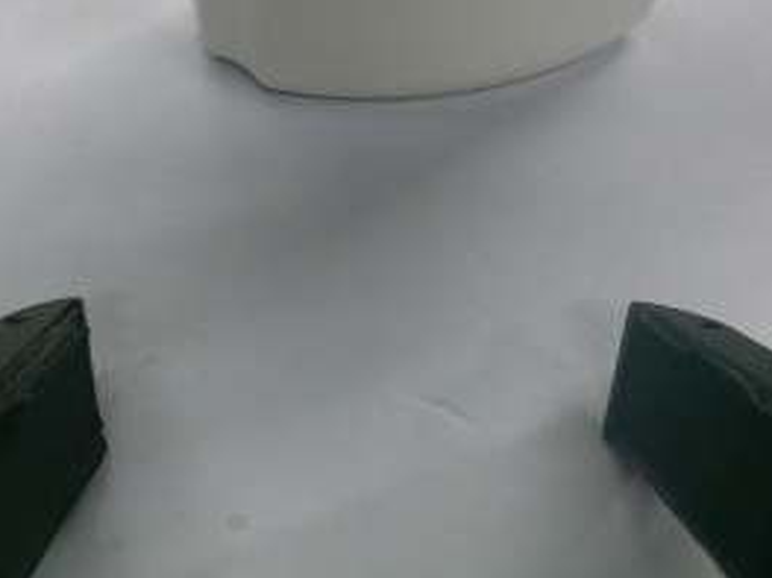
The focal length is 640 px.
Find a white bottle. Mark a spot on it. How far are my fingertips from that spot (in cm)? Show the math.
Where the fingertips would meet: pixel (371, 357), depth ≈ 11.2 cm
White bottle: pixel (321, 45), depth ≈ 12.6 cm
Forward = object depth − fingertip depth = 12.6 − 11.2 = 1.4 cm
Right of the fingertips ≈ -0.8 cm
Down from the fingertips ≈ -6.2 cm
Distance = √(forward² + right² + down²) = √(1.4² + (-0.8)² + (-6.2)²) = 6.4 cm
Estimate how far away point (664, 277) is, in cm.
11.7
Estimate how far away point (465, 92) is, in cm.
13.6
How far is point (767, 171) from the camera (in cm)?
12.9
